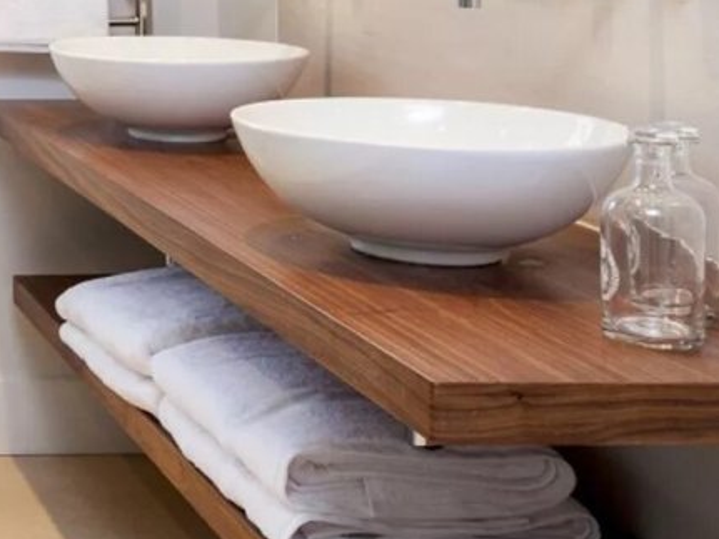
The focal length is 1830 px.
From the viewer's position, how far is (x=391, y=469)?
203 cm

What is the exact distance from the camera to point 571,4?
87.5 inches

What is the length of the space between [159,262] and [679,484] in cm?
198

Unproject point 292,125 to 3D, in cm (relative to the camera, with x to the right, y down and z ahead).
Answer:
(-8, -17, 219)

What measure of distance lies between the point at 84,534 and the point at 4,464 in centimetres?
51

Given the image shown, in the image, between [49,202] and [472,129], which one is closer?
[472,129]

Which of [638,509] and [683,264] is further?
[638,509]

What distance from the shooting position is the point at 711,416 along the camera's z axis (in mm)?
1460

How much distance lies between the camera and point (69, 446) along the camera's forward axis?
3.75 m

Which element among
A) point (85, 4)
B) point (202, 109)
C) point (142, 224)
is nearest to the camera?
point (142, 224)

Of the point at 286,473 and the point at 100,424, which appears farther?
the point at 100,424

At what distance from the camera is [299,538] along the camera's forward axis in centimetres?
197

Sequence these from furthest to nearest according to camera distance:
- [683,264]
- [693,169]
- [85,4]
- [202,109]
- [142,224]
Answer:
[85,4]
[202,109]
[142,224]
[693,169]
[683,264]

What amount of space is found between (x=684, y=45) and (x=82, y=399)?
206 centimetres

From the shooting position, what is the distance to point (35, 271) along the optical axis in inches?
146

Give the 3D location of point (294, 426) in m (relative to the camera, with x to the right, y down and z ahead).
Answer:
(-0.07, 0.18, 2.06)

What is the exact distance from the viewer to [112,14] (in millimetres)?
3678

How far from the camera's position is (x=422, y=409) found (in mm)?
1455

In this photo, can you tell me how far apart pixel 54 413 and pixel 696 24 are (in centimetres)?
211

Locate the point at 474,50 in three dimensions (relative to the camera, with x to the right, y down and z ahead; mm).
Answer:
(156, -296, 2499)

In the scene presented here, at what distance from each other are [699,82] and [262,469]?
0.63 meters

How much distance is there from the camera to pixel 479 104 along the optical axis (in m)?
2.21

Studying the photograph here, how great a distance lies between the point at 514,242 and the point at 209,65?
42.7 inches
